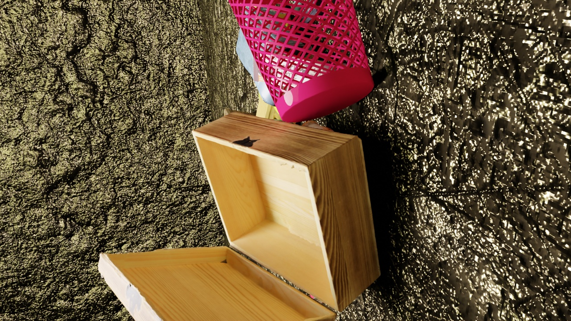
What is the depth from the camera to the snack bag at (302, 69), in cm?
64.2
